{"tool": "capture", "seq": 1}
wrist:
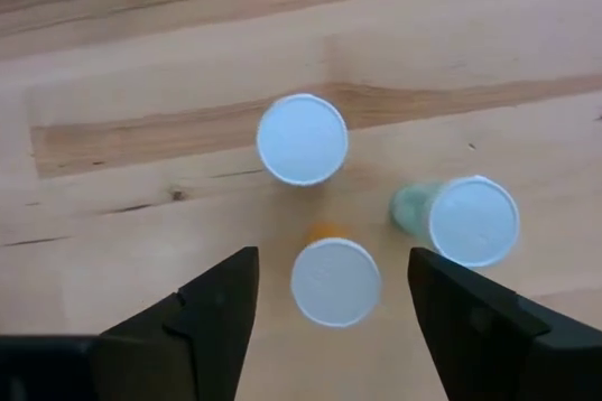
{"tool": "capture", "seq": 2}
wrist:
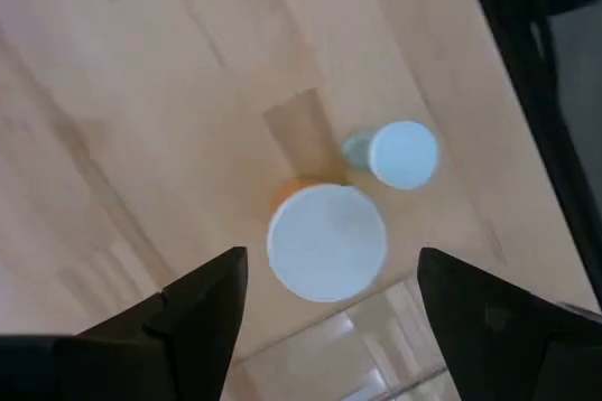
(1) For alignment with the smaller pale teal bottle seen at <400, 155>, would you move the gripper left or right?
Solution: Right.
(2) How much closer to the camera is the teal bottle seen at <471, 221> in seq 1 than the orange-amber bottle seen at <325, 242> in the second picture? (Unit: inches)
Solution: 1.4 inches.
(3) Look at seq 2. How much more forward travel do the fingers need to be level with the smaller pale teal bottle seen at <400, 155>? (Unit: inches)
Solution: 1.6 inches.
